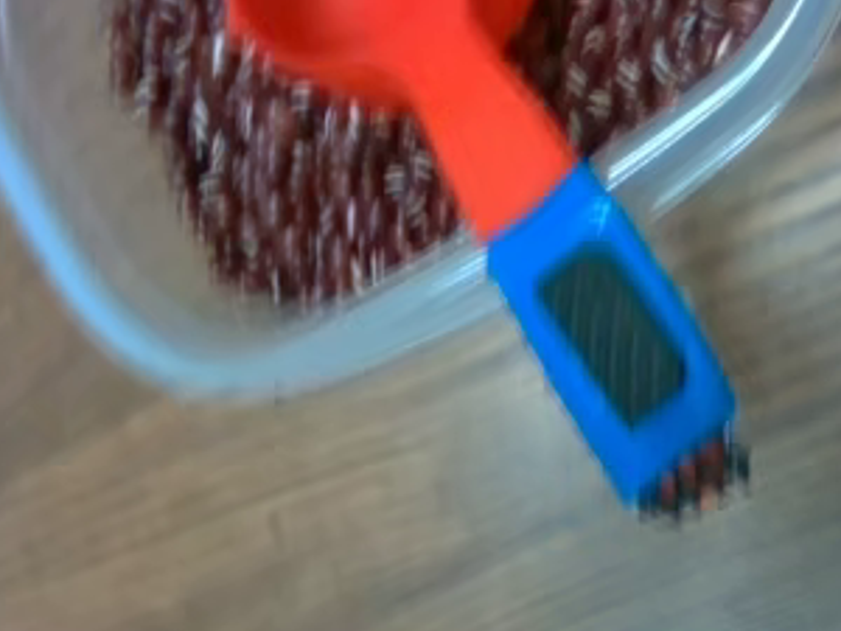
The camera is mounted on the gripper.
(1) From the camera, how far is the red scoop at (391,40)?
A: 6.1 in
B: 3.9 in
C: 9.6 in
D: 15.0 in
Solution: A
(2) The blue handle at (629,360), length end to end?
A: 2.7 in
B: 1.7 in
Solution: B
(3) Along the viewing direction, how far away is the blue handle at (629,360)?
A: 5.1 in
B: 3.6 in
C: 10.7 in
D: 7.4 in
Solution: A
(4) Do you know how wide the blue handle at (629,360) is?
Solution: 0.9 in
